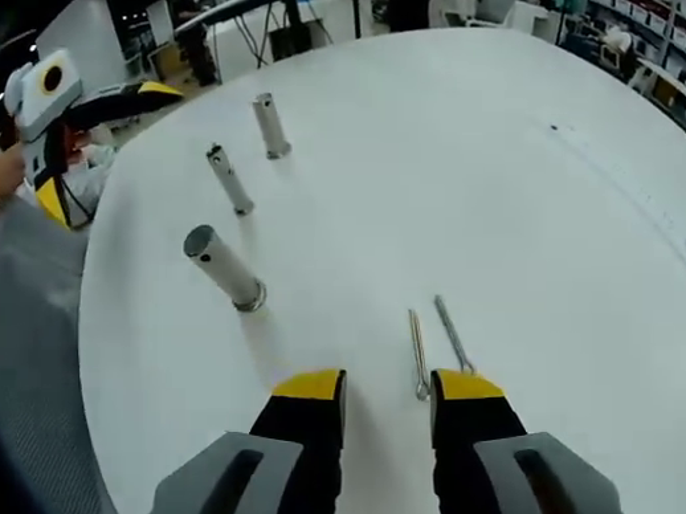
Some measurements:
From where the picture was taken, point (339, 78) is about 35.5cm away.
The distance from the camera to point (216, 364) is 15.8cm.
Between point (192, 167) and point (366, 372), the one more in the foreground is point (366, 372).
